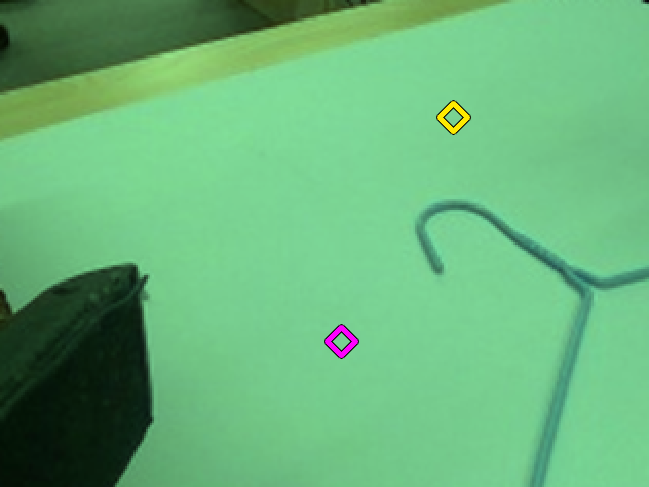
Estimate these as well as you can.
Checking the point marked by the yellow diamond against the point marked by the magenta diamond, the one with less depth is the point marked by the magenta diamond.
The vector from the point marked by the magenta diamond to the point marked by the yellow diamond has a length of 21.6 cm.
